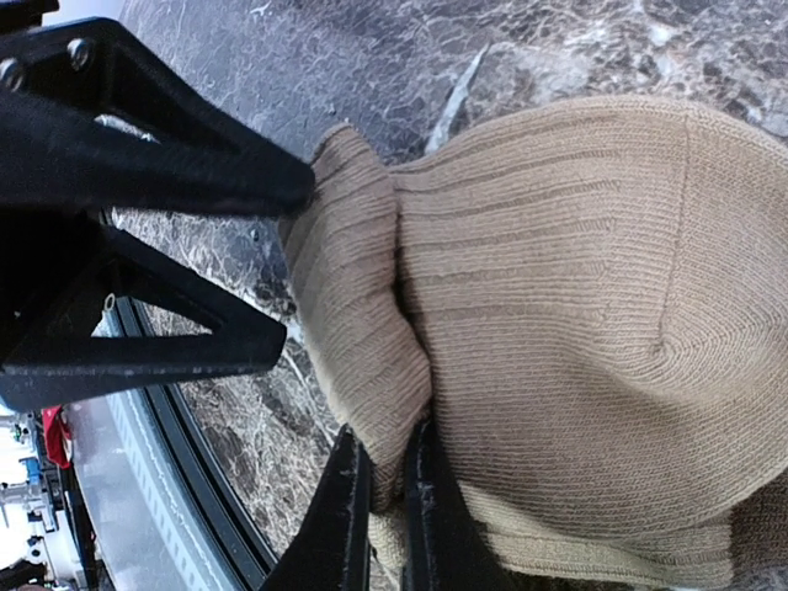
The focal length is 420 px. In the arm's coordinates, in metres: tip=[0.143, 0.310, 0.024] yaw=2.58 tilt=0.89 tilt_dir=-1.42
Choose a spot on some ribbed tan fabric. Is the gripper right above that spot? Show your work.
Ribbed tan fabric: at (586, 249)
Where the gripper would land: (387, 447)
Offset right in the picture ≈ 0.035 m
Offset up in the picture ≈ 0.038 m
Picture right, in the arm's axes = (cos(yaw), sin(yaw)) = (cos(2.58), sin(2.58)) = (-0.846, 0.533)
Picture up, in the arm's axes = (-sin(yaw), cos(yaw)) = (-0.533, -0.846)
Move = offset right * picture right + offset up * picture up = 0.035 * (-0.846, 0.533) + 0.038 * (-0.533, -0.846) = (-0.050, -0.013) m
New position = tip + move = (0.143, 0.310) + (-0.050, -0.013) = (0.093, 0.297) m
Distance to move = sqrt((-0.050)^2 + (-0.013)^2) = 0.052 m
Lined up (within 0.02 m)? 0.052 >= 0.02, so no
